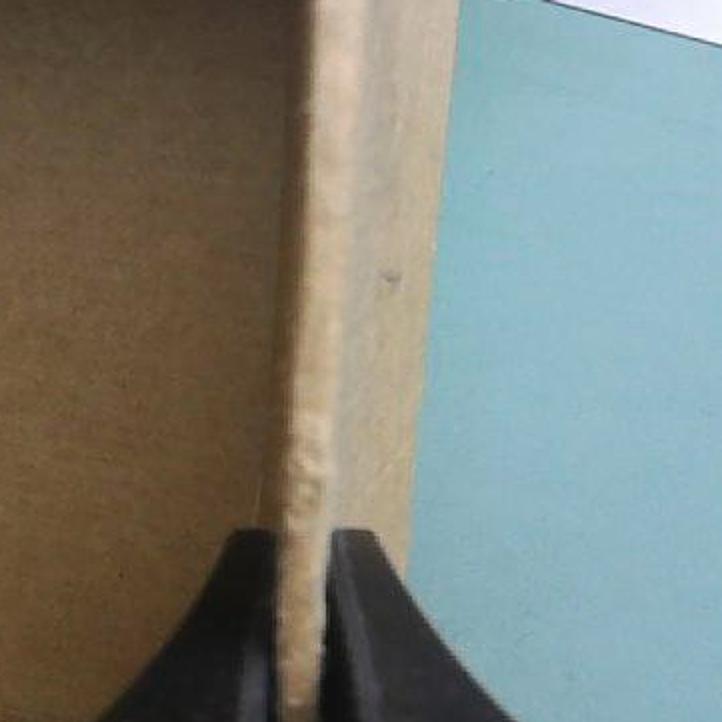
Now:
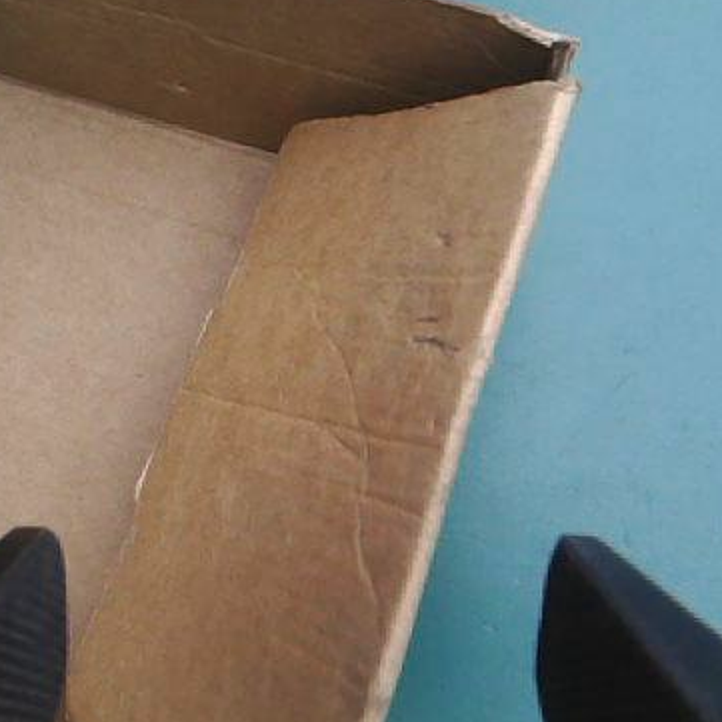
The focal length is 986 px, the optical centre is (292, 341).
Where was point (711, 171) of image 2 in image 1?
[611, 480]
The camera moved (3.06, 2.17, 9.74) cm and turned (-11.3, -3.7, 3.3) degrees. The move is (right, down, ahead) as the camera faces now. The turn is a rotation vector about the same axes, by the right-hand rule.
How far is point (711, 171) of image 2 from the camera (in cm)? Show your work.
In image 1: (611, 480)
Lens distortion: small
Without the rotation = (611, 480) rotated by (11.3, 3.7, -3.3) degrees = (683, 265)
Parallax in y = 265 − 171 = 94 px
Pixels from centre = 265 − 341 = -76 px
Depth = (focal length × move down − pixels from centre × move ahead) ÷ parallax = (986 × 2.17 − (-76) × 9.74) ÷ 94 = (2139.62 − (-740.24)) ÷ 94 = 2879.86 ÷ 94 = 30.6 cm
